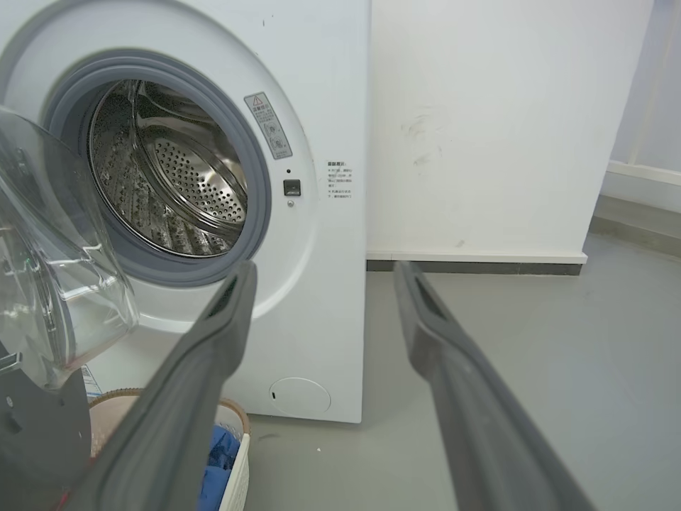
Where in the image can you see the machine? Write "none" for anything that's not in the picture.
(x=321, y=319)
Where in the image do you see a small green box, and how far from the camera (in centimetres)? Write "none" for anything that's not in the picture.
none
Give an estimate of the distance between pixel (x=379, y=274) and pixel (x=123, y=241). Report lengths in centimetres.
78.4 cm
